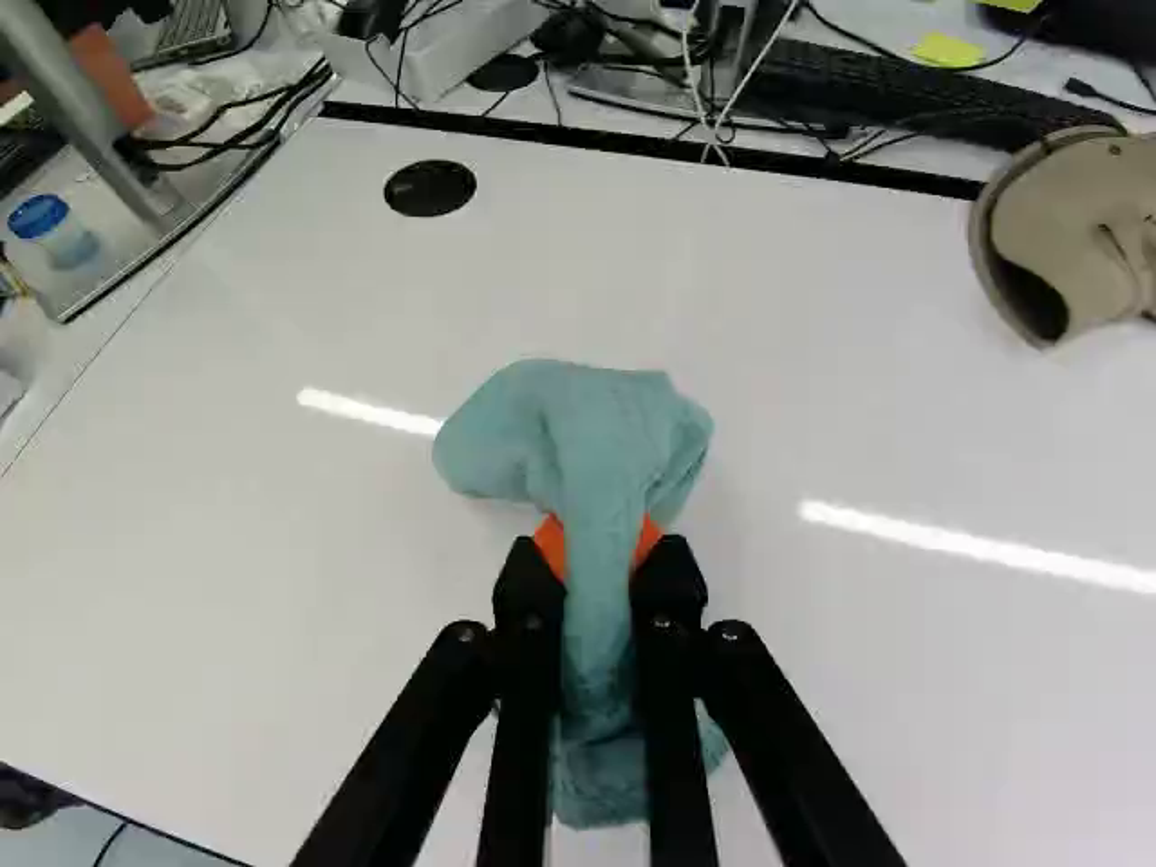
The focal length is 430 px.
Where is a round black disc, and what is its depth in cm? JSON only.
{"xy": [430, 188], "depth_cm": 41.9}
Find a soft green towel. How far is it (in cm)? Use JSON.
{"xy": [604, 447], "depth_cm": 14.1}
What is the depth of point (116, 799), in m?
0.207
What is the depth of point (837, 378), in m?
0.322
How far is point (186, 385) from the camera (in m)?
0.320
